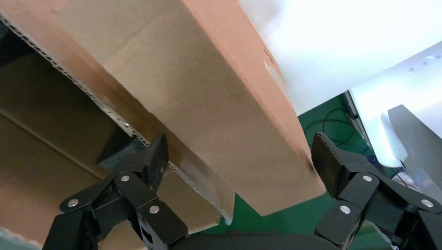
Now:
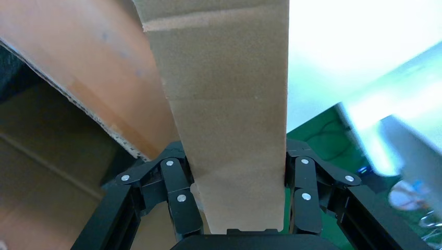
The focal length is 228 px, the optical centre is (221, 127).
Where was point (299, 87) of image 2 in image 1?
[308, 71]
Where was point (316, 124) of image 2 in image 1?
[321, 111]
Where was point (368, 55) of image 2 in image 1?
[388, 38]
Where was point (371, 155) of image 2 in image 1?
[375, 145]
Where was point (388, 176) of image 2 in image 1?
[389, 166]
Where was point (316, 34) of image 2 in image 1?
[332, 12]
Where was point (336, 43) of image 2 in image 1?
[354, 23]
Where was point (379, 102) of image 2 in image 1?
[389, 91]
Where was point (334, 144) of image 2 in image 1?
[338, 132]
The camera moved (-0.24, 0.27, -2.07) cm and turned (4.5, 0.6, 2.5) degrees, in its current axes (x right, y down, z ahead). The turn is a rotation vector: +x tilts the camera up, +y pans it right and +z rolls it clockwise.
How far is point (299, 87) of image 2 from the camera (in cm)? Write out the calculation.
Same point in image 1: (308, 71)
Lens distortion: small
Corrected for the turn = (308, 71) rotated by (-4.5, -0.6, -2.5) degrees = (302, 86)
Disparity in x = 302 - 299 = 3 px, too small to triangulate
Depth by eye ≈ 36.9 cm
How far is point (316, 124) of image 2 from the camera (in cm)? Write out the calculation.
Same point in image 1: (321, 111)
Lens distortion: small
Corrected for the turn = (321, 111) rotated by (-4.5, -0.6, -2.5) degrees = (317, 125)
Disparity in x = 317 - 316 = 1 px, too small to triangulate
Depth by eye ≈ 106.6 cm
